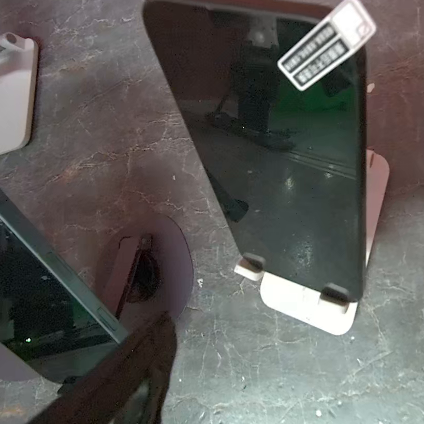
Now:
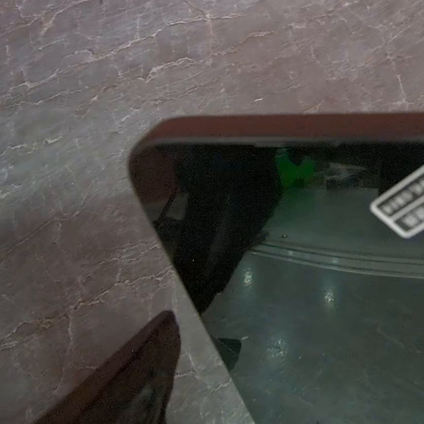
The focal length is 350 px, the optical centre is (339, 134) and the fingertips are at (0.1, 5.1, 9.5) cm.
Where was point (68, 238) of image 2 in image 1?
[132, 98]
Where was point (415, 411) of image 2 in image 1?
[345, 265]
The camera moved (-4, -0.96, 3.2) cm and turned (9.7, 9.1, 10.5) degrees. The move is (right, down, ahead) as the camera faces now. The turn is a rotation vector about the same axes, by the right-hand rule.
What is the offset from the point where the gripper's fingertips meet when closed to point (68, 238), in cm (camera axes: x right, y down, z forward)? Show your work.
Same point in image 1: (132, 98)
Lens distortion: small, but non-square pixels can throw off triangulation
Estimated depth ~ 24.6 cm
Right of the camera ~ -19.1 cm
Down from the camera ~ 6.8 cm
Offset = (right, down, depth) - fingertips = (-19.1, 6.8, 24.6) - (0.1, 5.1, 9.5) = (-19.2, 1.7, 15.1) cm
Would closing now pinch that exact spot? no
